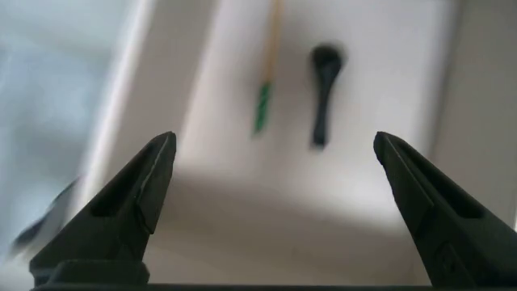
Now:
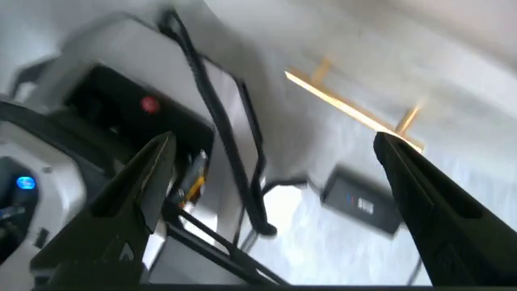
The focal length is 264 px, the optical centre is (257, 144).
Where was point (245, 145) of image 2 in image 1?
out of view
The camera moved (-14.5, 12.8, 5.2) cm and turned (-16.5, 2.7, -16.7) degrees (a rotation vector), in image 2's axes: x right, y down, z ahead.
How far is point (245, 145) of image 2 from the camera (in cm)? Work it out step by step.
Same point in image 1: out of view, so can't triangulate
Depth ≈ 48.9 cm
